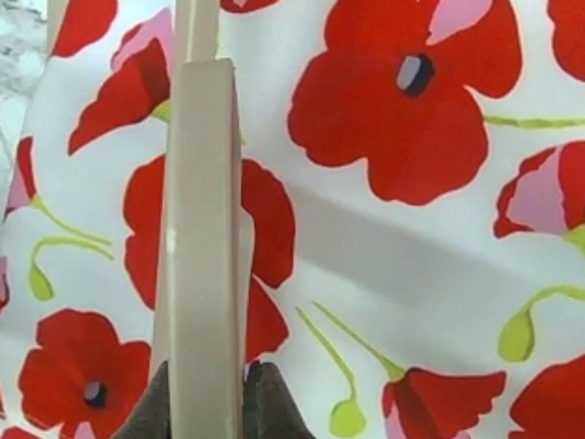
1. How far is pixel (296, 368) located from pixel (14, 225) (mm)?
106 millimeters
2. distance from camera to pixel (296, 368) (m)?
0.226 meters
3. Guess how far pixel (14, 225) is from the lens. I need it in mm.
260 millimeters
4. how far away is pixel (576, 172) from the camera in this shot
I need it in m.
0.189 meters
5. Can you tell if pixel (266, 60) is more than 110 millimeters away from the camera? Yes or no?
Yes
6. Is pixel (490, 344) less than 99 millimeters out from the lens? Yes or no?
No
